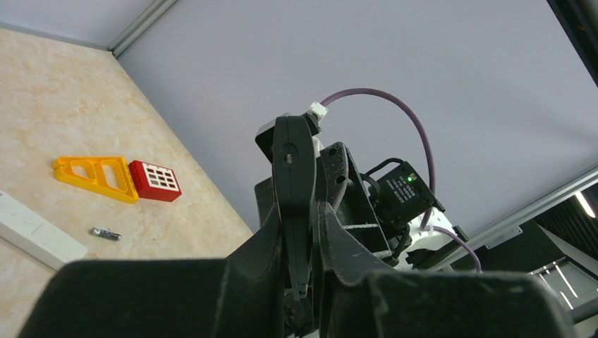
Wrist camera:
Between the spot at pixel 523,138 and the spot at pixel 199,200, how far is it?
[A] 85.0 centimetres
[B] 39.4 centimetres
A
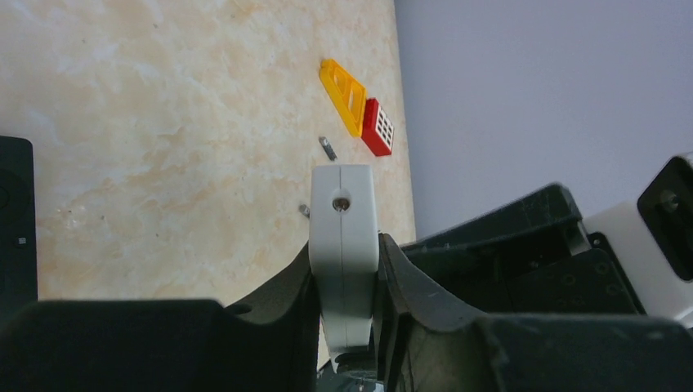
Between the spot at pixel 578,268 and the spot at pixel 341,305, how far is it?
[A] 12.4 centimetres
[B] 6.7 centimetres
A
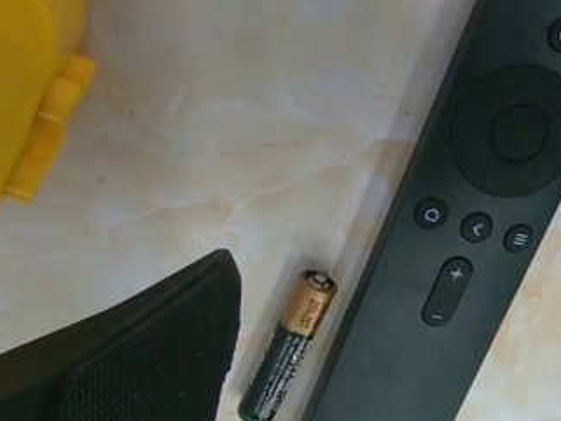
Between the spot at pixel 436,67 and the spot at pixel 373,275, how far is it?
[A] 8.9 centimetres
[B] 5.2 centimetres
B
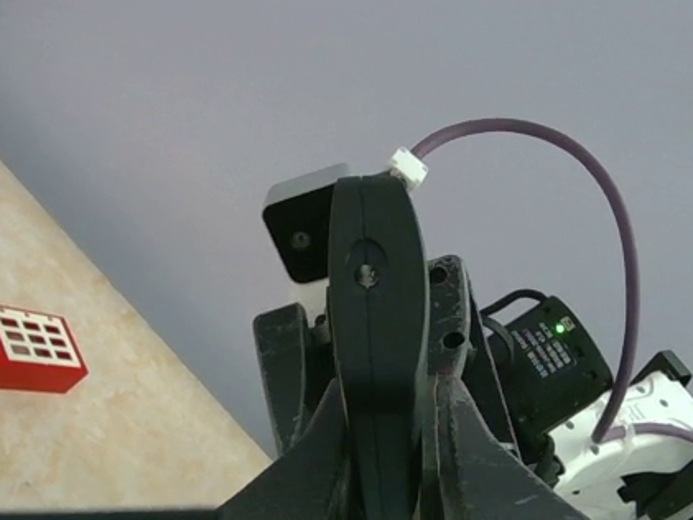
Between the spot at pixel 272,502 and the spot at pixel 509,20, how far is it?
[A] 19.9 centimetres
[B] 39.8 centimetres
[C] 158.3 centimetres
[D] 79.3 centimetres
D
